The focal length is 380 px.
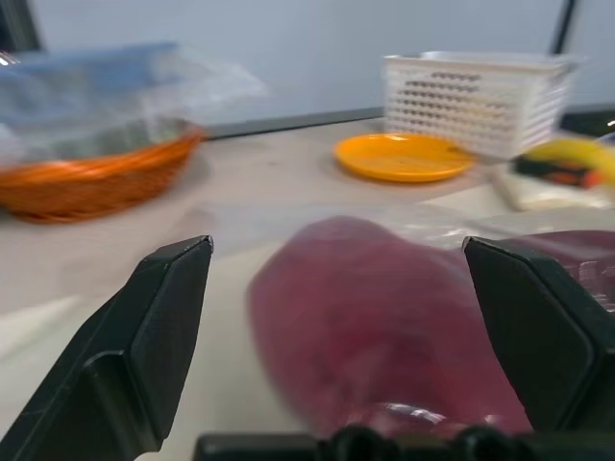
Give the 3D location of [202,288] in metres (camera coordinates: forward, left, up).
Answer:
(0.096, 0.027, -0.015)

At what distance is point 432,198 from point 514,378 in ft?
1.19

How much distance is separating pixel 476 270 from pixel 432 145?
0.49 m

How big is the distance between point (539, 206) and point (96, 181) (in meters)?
0.43

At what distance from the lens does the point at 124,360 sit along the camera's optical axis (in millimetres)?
58

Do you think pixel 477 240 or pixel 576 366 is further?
pixel 477 240

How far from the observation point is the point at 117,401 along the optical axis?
0.199ft

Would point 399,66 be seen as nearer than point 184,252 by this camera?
No

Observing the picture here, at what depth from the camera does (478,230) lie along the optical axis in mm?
350

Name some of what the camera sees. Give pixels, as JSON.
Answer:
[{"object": "cap", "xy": [384, 364]}]

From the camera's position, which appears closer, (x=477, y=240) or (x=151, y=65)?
(x=477, y=240)

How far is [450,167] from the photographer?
1.618 ft

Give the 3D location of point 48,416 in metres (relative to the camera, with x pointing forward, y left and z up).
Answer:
(0.052, 0.036, -0.026)

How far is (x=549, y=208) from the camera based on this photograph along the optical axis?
378mm

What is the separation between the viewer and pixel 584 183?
0.39m

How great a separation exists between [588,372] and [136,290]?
78 millimetres

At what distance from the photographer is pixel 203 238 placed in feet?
0.33

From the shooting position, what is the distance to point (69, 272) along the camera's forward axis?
30.4 centimetres
